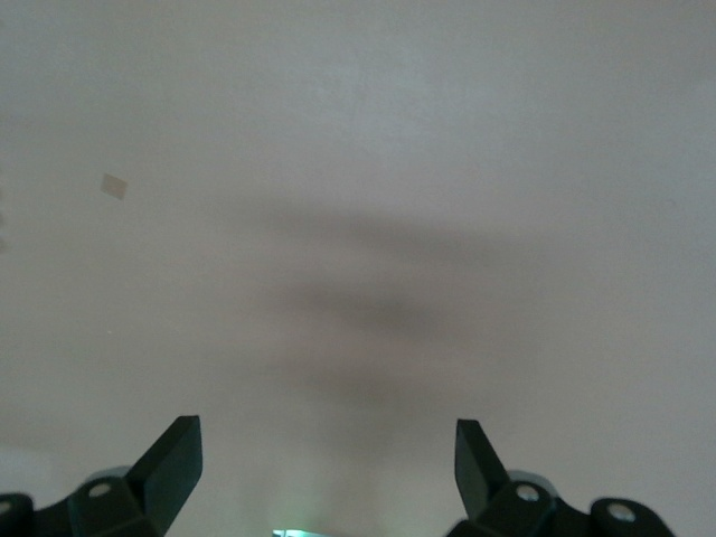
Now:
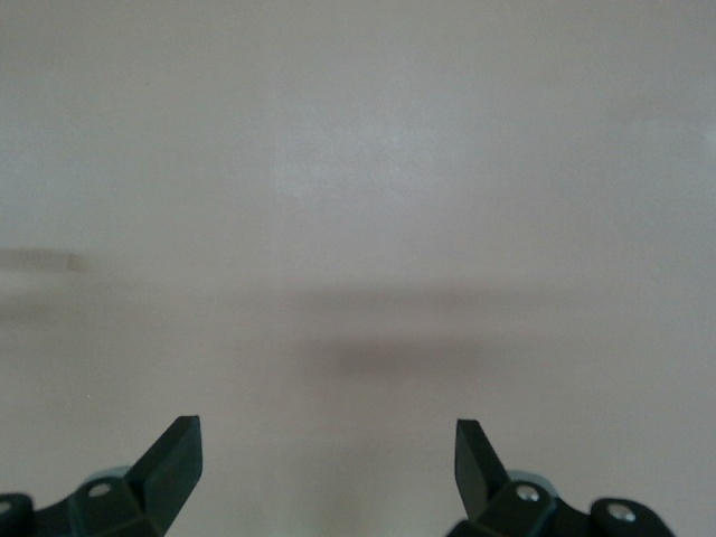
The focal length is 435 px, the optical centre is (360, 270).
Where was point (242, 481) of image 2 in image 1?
[264, 442]
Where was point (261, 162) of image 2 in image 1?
[347, 106]
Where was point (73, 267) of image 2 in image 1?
[108, 189]
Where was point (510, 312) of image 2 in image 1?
[583, 321]
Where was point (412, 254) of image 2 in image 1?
[495, 242]
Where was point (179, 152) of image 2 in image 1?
[252, 76]
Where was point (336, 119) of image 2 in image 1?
[445, 71]
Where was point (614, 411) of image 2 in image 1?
[659, 434]
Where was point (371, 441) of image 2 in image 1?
[407, 424]
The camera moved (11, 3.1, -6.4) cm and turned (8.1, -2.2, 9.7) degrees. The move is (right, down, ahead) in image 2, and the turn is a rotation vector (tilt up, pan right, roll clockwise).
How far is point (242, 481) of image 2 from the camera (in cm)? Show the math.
Same point in image 1: (264, 442)
Lens distortion: small
Corrected for the turn = (264, 442) rotated by (-8.1, 2.2, -9.7) degrees = (313, 530)
Disparity in x = 313 - 242 = 71 px
Pixels from centre = 313 - 360 = -47 px
Depth = (focal length × move right - pixels from centre × move ahead) / disparity = (435 × 11 - (-47) × (-6.4)) / 71 = (4785 - 300.8) / 71 = 4484.2 / 71 = 63.2 cm
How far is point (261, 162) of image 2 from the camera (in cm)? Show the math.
Same point in image 1: (347, 106)
Lens distortion: small
Corrected for the turn = (347, 106) rotated by (-8.1, 2.2, -9.7) degrees = (343, 176)
Disparity in x = 343 - 261 = 82 px
Pixels from centre = 343 - 360 = -17 px
Depth = (focal length × move right - pixels from centre × move ahead) / disparity = (435 × 11 - (-17) × (-6.4)) / 82 = (4785 - 108.8) / 82 = 4676.2 / 82 = 57.0 cm
